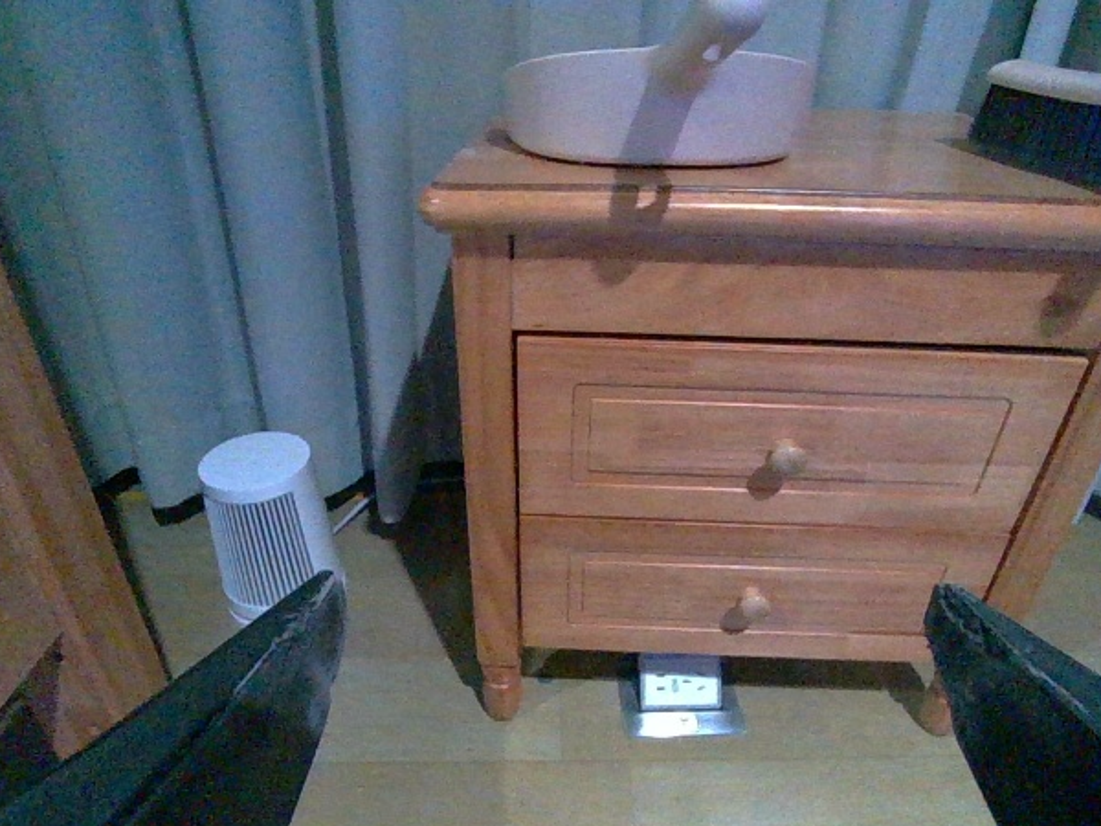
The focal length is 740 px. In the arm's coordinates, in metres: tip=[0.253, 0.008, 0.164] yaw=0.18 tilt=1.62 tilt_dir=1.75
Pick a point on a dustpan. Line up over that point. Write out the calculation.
Dustpan: at (571, 112)
Where the gripper would land: below the picture
Error right in the picture ≈ -0.006 m
Error up in the picture ≈ 0.422 m
Picture right, in the arm's axes = (cos(yaw), sin(yaw)) = (cos(0.18), sin(0.18)) = (0.984, 0.179)
Picture up, in the arm's axes = (-sin(yaw), cos(yaw)) = (-0.179, 0.984)
Move = error right · picture right + error up · picture up = -0.006 · (0.984, 0.179) + 0.422 · (-0.179, 0.984) = (-0.081, 0.414) m
Target = tip + move = (0.253, 0.008) + (-0.081, 0.414) = (0.172, 0.422) m
Length of the move = √((-0.081)² + 0.414²) = 0.422 m
Lined up to begin with (within 0.02 m)? 0.422 ≥ 0.02, so no
